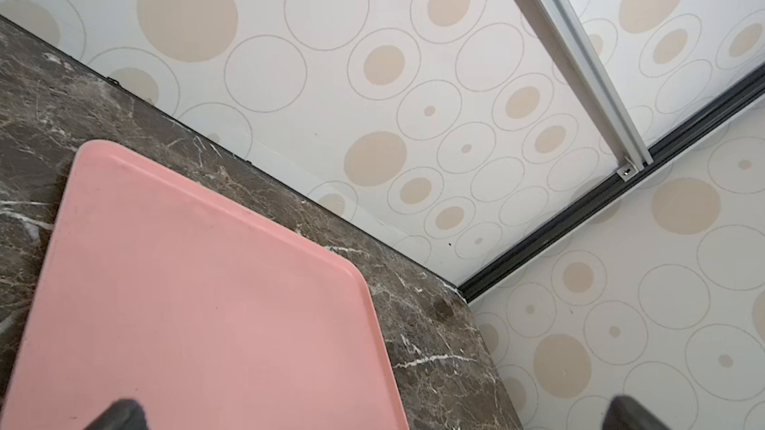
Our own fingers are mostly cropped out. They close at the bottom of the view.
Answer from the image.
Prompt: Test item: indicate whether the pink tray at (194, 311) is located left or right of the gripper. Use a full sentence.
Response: From the hand's current position, the pink tray at (194, 311) is to the left.

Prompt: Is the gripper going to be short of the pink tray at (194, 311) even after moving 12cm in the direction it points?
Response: Yep

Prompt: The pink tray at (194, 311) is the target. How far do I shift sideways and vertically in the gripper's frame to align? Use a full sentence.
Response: The in-plane displacement from the gripper axis to the pink tray at (194, 311) amounts to 14.6cm left and 18.7cm down.

